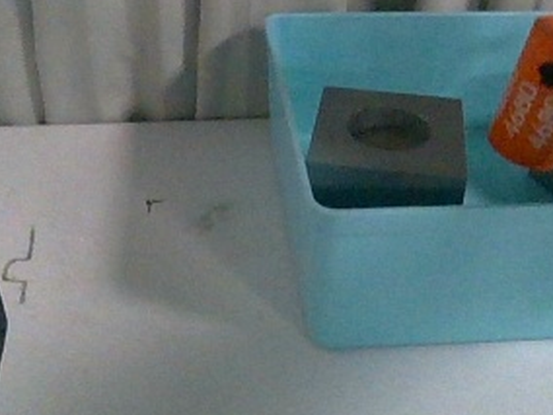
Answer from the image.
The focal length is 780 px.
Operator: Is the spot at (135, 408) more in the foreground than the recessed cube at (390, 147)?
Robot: yes
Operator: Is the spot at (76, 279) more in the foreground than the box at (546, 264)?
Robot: no
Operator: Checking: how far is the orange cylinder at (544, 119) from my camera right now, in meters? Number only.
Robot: 0.473
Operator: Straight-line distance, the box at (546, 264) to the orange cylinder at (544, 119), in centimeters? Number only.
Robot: 10.3
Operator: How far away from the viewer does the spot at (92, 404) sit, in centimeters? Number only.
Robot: 41.2
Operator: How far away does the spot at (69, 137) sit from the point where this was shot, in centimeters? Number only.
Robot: 61.1
